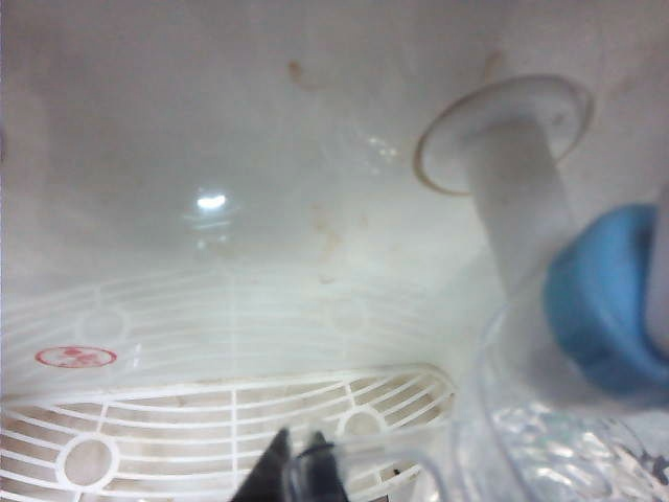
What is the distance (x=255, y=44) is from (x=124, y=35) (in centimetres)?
1.7

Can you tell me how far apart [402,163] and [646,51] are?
0.045m

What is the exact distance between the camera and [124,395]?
21.9cm

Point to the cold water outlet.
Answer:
[606, 303]

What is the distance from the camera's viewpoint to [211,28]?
65 millimetres

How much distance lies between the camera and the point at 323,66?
0.073 metres

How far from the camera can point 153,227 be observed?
0.342 feet

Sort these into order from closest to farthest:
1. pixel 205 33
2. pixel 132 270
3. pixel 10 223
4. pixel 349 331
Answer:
pixel 205 33, pixel 10 223, pixel 132 270, pixel 349 331

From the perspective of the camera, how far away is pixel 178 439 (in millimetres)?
217

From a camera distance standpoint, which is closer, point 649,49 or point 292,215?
point 649,49

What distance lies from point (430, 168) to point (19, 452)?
0.702ft

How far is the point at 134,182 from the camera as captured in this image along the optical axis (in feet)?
0.295

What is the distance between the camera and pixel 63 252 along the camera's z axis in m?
0.110

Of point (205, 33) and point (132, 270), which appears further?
point (132, 270)

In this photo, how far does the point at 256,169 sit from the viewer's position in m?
0.092

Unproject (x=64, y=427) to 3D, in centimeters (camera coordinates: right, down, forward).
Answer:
(-12.3, 7.7, 21.0)

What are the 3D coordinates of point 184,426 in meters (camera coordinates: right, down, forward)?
(-0.073, 0.080, 0.220)

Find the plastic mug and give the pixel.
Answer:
[554, 439]
